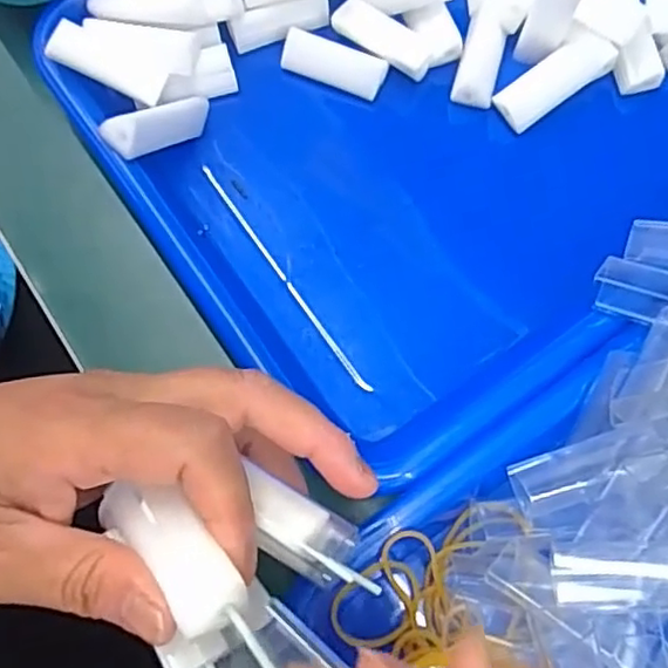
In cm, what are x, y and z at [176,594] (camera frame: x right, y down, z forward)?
(-4.0, 6.5, 18.5)

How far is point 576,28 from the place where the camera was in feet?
1.007

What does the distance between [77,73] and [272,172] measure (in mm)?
89

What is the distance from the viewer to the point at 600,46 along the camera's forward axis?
1.018ft

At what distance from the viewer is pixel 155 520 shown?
19.8 centimetres

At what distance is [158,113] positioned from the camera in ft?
0.934

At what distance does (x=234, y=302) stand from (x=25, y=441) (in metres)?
0.129

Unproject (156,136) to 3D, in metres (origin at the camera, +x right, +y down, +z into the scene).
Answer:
(-0.071, -0.081, 0.288)

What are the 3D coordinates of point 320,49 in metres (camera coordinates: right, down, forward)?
(-0.006, -0.128, 0.315)

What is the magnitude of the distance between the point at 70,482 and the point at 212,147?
18.0 centimetres

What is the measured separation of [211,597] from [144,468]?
0.117ft

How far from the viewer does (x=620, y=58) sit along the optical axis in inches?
12.31

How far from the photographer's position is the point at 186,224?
302 millimetres

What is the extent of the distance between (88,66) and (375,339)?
161mm

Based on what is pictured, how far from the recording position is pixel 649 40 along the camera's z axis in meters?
0.308

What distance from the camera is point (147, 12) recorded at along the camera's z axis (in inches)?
11.47

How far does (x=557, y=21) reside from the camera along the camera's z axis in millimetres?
307

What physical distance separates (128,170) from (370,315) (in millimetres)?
115
